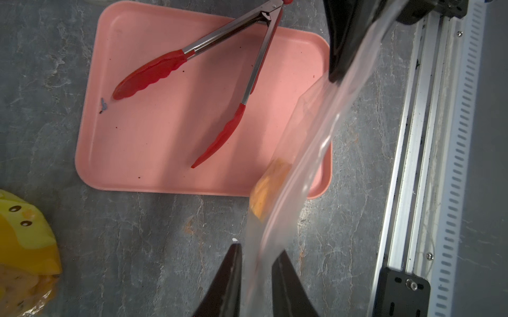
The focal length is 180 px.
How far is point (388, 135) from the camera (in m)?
0.27
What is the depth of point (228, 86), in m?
0.24
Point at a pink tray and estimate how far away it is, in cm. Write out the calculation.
Pixel: (141, 142)
Endpoints: (187, 193), (217, 16)
Span in pixels = sqrt((217 - 187)^2 + (193 - 16)^2) = 180 px
Actual span: about 22.3 cm
Distance from the camera = focal length * actual span / span in pixels = 180 * 22.3 / 180 = 22.3 cm
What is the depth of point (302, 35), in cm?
25.8
